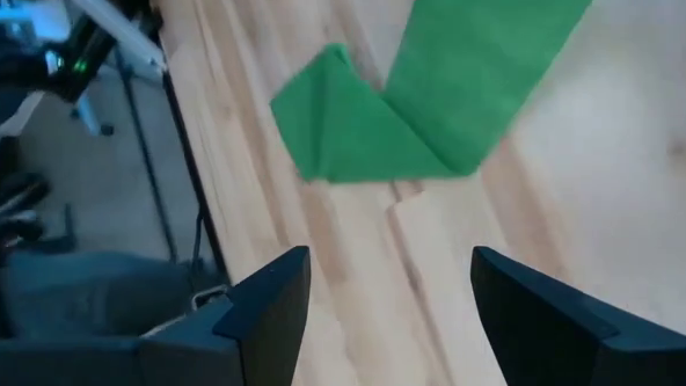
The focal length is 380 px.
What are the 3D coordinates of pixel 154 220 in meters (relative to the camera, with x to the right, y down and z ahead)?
(-0.986, 0.146, 1.992)

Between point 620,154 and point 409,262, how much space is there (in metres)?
0.166

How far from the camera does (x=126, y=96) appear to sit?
2081mm

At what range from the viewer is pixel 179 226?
6.105 ft

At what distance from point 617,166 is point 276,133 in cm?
29.5

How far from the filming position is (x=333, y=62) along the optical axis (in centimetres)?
33.6

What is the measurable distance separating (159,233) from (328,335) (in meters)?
1.868

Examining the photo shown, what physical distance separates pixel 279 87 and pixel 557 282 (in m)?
0.350

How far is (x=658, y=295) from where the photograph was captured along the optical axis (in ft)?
0.695

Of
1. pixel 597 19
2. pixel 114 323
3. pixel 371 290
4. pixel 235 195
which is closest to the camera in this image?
pixel 597 19

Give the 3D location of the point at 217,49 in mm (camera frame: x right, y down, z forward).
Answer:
(-146, -167, 441)

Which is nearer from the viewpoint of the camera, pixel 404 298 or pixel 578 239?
pixel 578 239

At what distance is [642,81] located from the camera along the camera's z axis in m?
0.212

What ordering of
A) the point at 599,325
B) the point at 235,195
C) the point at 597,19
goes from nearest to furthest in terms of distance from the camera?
the point at 599,325
the point at 597,19
the point at 235,195

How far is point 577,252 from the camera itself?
23.6 cm

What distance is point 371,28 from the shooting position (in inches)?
12.52

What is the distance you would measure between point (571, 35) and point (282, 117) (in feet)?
0.825

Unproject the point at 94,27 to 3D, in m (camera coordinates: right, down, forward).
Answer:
(-0.380, -0.254, 0.586)

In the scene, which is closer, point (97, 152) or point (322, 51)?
point (322, 51)

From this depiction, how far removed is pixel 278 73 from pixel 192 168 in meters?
0.182

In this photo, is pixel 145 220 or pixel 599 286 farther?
pixel 145 220

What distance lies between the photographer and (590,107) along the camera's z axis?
0.228 m

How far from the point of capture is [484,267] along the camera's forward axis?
9.2 cm
